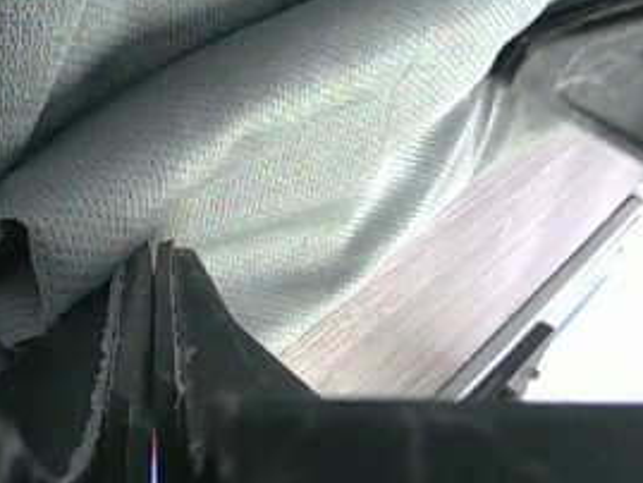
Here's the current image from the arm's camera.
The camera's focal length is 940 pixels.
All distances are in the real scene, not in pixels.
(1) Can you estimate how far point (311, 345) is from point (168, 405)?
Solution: approximately 194 mm
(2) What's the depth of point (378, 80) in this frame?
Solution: approximately 175 mm
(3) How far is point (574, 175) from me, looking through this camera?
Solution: approximately 490 mm
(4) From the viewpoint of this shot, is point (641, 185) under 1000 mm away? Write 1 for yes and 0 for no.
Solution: 1
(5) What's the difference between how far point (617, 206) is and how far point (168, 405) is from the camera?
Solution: approximately 603 mm
